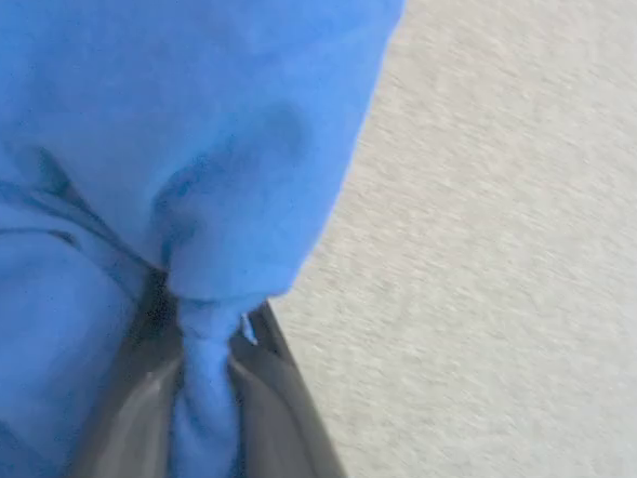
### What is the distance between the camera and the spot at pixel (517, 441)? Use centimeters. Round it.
around 19cm

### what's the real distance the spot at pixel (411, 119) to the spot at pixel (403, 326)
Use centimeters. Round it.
around 7cm

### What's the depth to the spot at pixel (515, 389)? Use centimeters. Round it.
around 19cm

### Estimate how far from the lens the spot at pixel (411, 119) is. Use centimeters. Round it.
around 20cm

